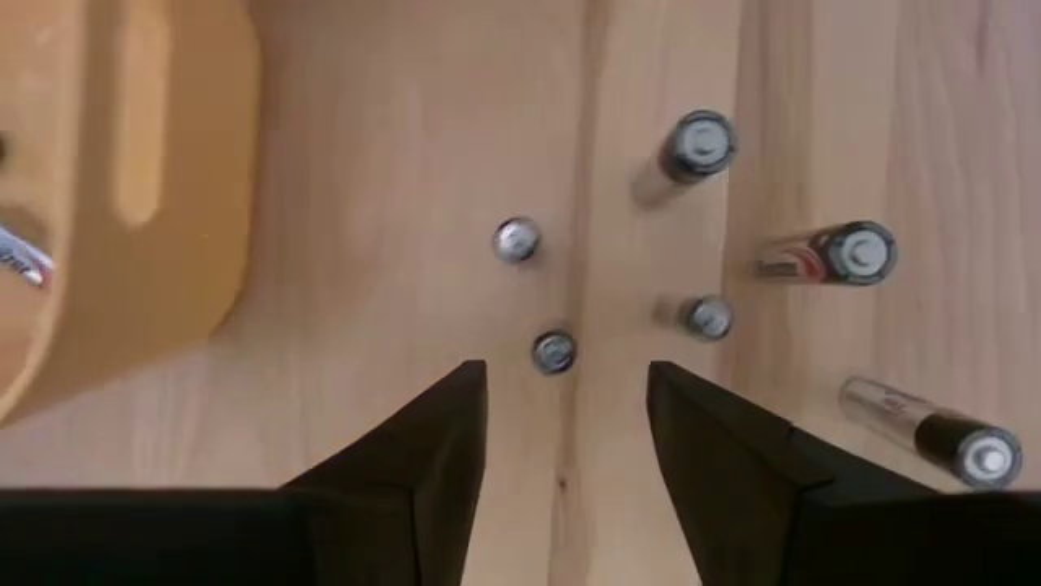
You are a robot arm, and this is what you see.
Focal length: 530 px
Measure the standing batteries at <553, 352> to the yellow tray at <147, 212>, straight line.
4.3 inches
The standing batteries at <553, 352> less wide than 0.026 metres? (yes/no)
yes
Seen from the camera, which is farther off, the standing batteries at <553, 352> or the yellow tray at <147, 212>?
the standing batteries
